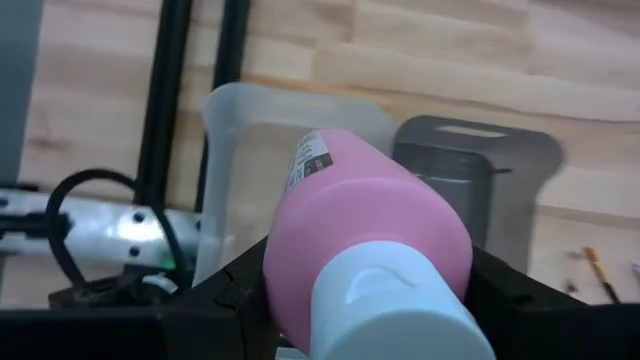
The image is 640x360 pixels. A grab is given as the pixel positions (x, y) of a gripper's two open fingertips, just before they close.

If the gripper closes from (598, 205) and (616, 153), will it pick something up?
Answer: No

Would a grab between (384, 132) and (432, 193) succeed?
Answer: No

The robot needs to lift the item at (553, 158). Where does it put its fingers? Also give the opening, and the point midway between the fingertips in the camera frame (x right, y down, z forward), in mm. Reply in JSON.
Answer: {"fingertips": [[457, 162], [519, 115]], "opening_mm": 69, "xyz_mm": [142, -37, 275]}

